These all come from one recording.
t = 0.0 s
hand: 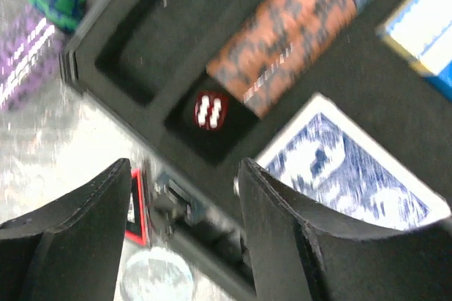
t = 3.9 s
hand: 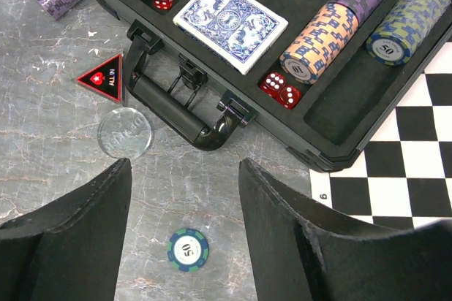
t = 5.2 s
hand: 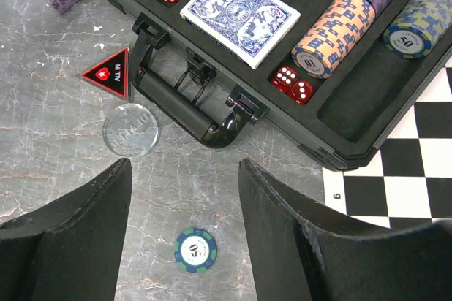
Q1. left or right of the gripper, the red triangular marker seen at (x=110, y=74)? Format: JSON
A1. {"value": "left"}

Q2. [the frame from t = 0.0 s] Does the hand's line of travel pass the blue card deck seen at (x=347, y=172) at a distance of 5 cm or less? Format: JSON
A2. {"value": false}

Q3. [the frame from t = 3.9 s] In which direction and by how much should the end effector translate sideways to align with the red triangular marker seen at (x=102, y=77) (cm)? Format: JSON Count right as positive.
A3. {"right_cm": -9}

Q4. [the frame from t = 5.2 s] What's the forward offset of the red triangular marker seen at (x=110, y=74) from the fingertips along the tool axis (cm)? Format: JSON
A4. {"value_cm": 18}

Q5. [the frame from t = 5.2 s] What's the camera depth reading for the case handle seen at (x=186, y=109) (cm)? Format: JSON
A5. {"value_cm": 31}

